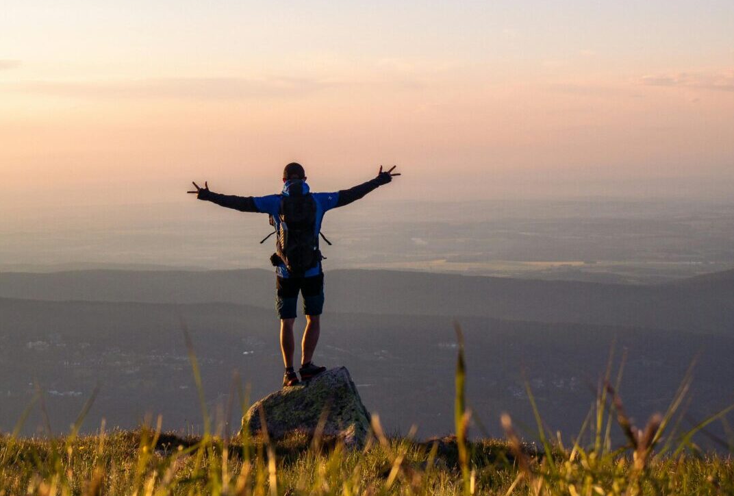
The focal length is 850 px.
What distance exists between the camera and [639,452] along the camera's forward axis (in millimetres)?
2747

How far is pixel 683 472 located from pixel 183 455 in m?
3.44

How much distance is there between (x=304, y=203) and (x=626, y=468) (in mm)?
9543

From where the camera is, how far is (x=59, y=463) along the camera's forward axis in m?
3.28

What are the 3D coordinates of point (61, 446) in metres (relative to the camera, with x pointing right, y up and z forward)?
(-2.49, -1.62, 6.94)

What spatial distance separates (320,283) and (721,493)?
9.83 metres

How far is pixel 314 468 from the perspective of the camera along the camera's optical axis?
746 centimetres

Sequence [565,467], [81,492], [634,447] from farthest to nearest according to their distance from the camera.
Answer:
[81,492], [565,467], [634,447]

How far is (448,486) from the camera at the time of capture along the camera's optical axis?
716 cm

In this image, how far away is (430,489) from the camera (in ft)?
17.6

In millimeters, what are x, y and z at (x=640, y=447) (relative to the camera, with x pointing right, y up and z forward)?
(853, -623, 2768)

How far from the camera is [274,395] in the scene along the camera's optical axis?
614 inches

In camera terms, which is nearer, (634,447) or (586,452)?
(634,447)

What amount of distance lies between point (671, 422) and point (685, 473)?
133 cm

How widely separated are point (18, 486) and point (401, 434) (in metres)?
12.5

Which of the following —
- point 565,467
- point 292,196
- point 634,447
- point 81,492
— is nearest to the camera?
point 634,447

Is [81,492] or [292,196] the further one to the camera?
[292,196]

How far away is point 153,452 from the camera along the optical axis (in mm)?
3481

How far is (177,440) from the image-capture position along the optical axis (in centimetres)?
1464

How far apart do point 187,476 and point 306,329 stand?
1023cm

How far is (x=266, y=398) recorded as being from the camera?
15696 millimetres

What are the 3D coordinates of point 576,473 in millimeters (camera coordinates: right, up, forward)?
(846, -916, 3592)
